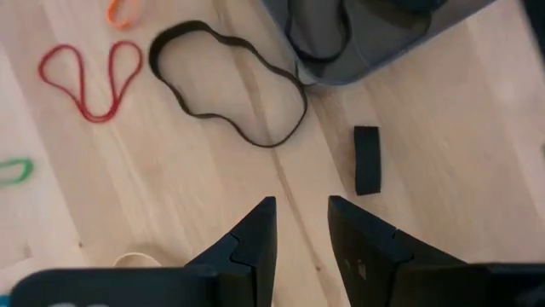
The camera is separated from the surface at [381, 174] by 9 inches.
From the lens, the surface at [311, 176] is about 9 inches away.
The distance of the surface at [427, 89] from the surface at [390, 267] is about 8 inches.
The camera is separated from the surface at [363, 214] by 3 inches.
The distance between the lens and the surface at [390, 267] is 2 inches.
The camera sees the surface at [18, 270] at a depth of 10 inches.
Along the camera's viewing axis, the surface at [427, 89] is 9 inches out.
